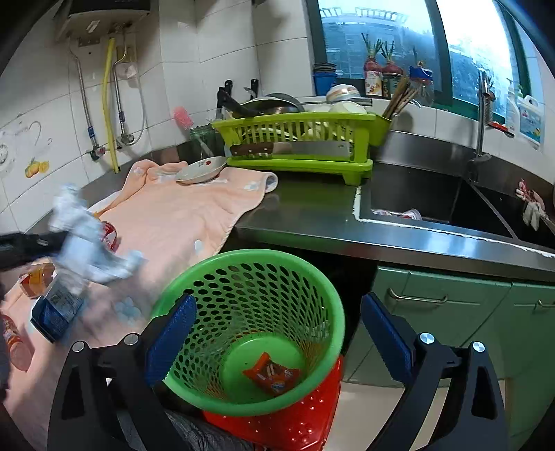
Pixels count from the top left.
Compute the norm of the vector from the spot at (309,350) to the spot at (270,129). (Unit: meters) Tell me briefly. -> I'd say 0.498 meters.
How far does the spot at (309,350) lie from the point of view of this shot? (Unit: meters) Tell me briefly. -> Estimated at 0.373 meters.
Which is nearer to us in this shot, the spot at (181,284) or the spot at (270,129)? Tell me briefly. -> The nearer one is the spot at (181,284).
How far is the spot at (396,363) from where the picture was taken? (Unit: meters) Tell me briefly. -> 0.065 meters or so.
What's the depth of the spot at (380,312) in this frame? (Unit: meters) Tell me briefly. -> The spot at (380,312) sits about 0.088 meters away.
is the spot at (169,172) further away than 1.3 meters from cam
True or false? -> false
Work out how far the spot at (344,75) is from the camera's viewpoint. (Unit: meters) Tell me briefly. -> It's roughly 0.603 meters from the lens.
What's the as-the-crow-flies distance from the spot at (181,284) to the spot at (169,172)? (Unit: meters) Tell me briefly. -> It's about 0.548 meters.
